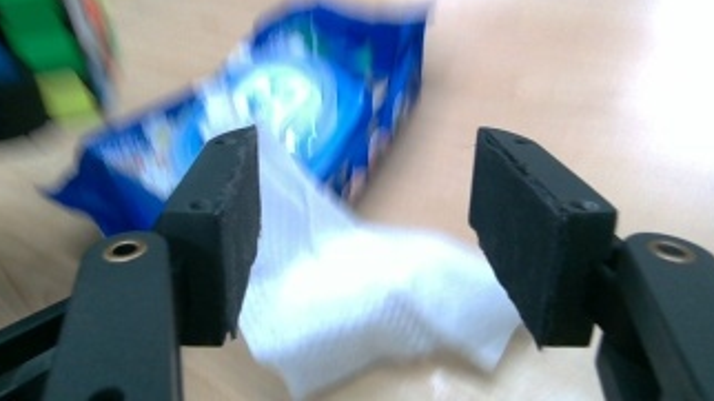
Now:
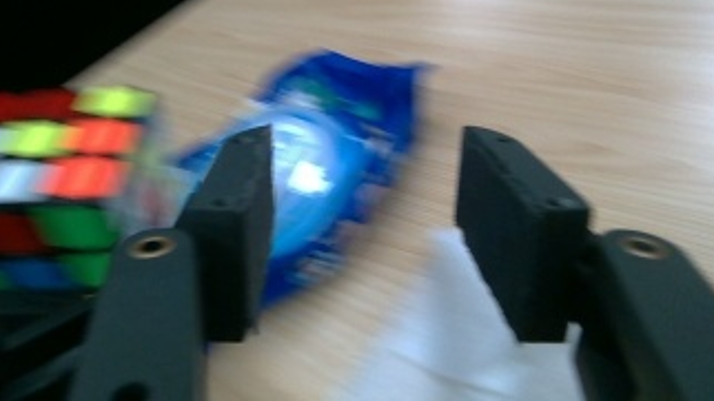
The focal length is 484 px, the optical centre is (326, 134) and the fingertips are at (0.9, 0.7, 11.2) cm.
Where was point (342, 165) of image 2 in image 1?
[340, 117]
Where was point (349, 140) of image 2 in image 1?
[347, 92]
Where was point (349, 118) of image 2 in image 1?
[347, 68]
